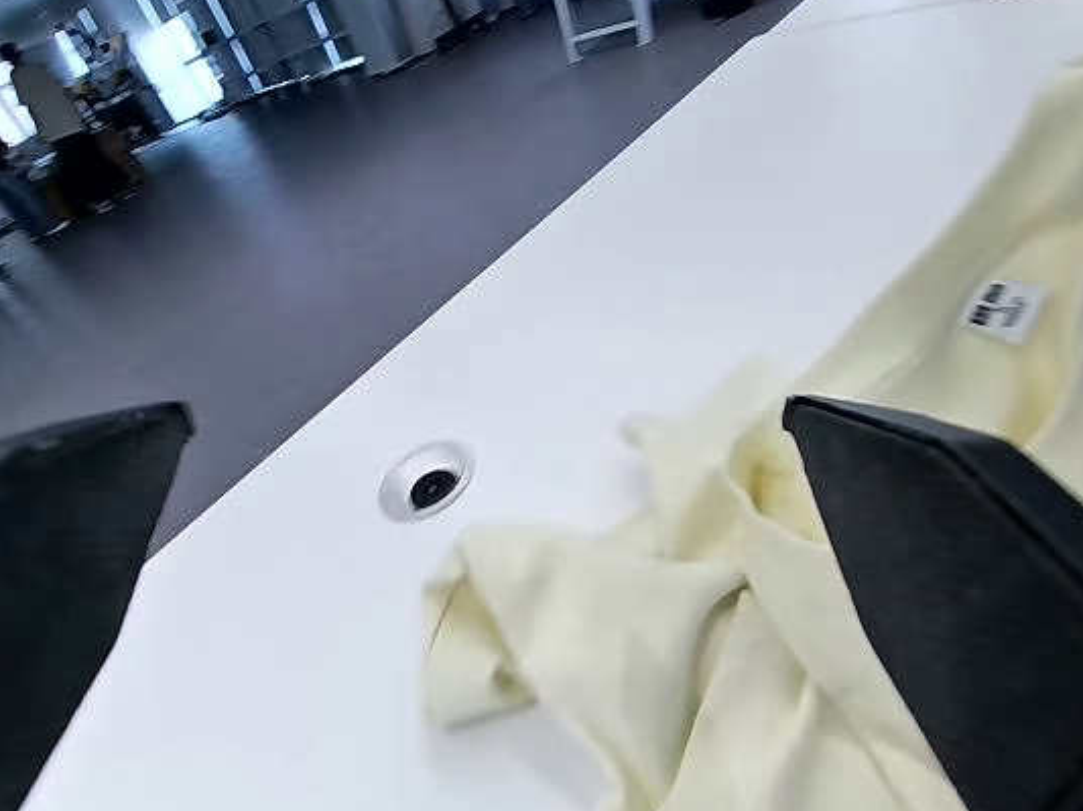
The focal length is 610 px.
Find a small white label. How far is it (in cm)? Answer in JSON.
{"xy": [1002, 312], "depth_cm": 26.1}
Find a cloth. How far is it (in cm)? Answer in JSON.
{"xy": [722, 744], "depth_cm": 22.3}
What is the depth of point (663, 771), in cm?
22.4
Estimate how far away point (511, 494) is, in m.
0.377
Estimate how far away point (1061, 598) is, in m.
0.054
